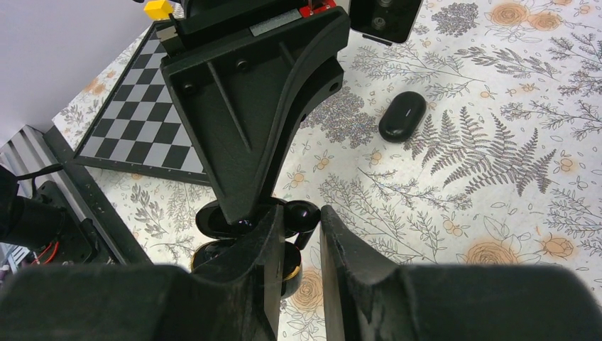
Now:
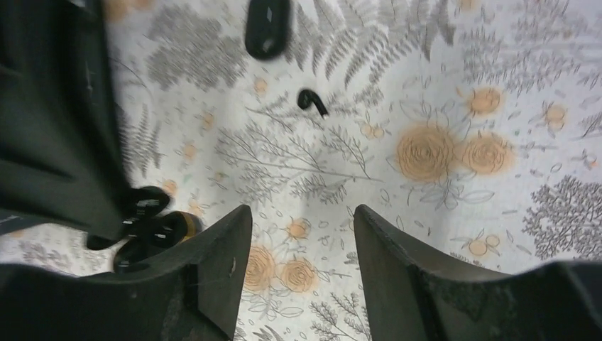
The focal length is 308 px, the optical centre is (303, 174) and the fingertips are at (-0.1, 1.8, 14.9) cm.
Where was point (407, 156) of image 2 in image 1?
[475, 260]
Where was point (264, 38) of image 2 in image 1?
[396, 127]
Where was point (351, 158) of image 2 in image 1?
[427, 241]
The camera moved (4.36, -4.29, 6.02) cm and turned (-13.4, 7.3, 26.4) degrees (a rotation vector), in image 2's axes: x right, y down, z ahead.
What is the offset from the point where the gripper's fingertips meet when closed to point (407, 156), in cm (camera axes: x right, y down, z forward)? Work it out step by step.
In image 1: (475, 260)
Lens distortion: small
With the camera's turn undone = (475, 260) rotated by (13.4, -7.3, -26.4) degrees = (429, 115)
Shift in y = 115 - 156 = -41 px
Pixels from centre = 115 - 174 = -59 px
Depth = (focal length · move down - pixels from centre · move ahead) / shift = (308 · (-4.29) - (-59) · 6.02) / (-41) = (-1321.32 - (-355.18)) / (-41) = -966.14 / (-41) = 23.6 cm
Right of the camera = (x - centre x) · depth / focal length = (407 - 303) · 23.6 / 308 = 8.0 cm
Down from the camera = (y - centre y) · depth / focal length = (156 - 174) · 23.6 / 308 = -1.4 cm
Offset = (right, down, depth) - fingertips = (8.0, -1.4, 23.6) - (-0.1, 1.8, 14.9) = (8.1, -3.2, 8.7) cm
Would the fingertips close on that exact spot? no
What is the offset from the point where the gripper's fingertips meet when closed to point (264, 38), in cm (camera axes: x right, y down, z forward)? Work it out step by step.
In image 1: (396, 127)
Lens distortion: small
With the camera's turn undone = (396, 127) rotated by (13.4, -7.3, -26.4) degrees = (313, 23)
Shift in x = 313 - 264 = 49 px
Pixels from centre = 313 - 303 = 10 px
Depth = (focal length · move right - pixels from centre · move ahead) / shift = (308 · 4.36 - 10 · 6.02) / 49 = (1342.88 - 60.2) / 49 = 1282.68 / 49 = 26.2 cm
Right of the camera = (x - centre x) · depth / focal length = (264 - 303) · 26.2 / 308 = -3.3 cm
Down from the camera = (y - centre y) · depth / focal length = (38 - 174) · 26.2 / 308 = -11.6 cm
Offset = (right, down, depth) - fingertips = (-3.3, -11.6, 26.2) - (-0.1, 1.8, 14.9) = (-3.2, -13.4, 11.3) cm
Would the fingertips close on that exact spot? no
